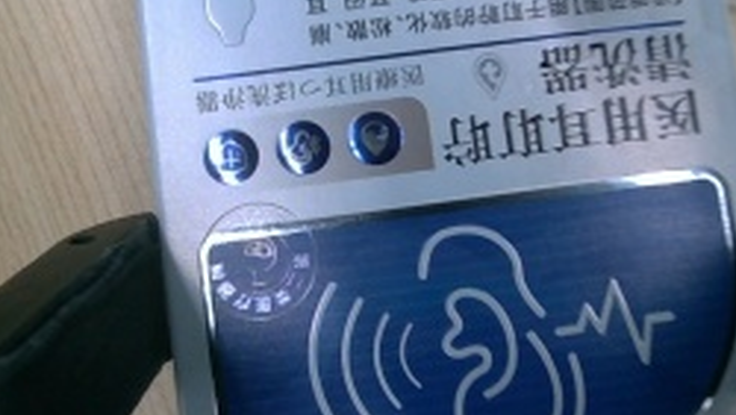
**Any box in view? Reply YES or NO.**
YES

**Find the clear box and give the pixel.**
I can't answer that: there isn't a clear box in the photo.

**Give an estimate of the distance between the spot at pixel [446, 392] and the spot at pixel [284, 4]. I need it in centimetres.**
6.0 cm

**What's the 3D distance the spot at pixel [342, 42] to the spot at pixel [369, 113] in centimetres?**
1.1 cm

